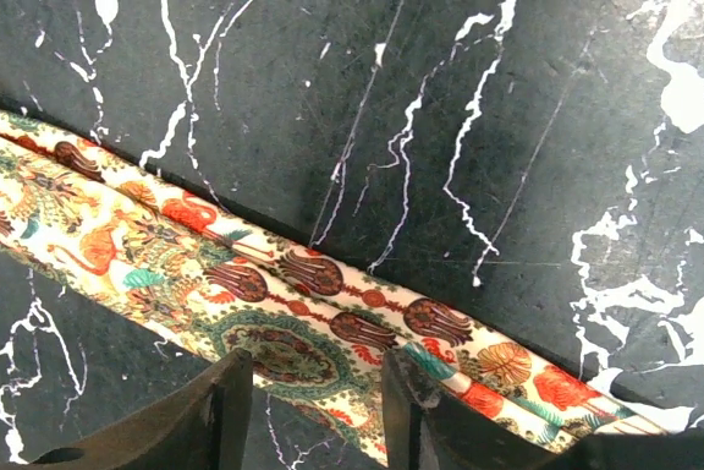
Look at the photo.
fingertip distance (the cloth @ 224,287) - 3.3 cm
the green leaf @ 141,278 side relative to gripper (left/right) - left
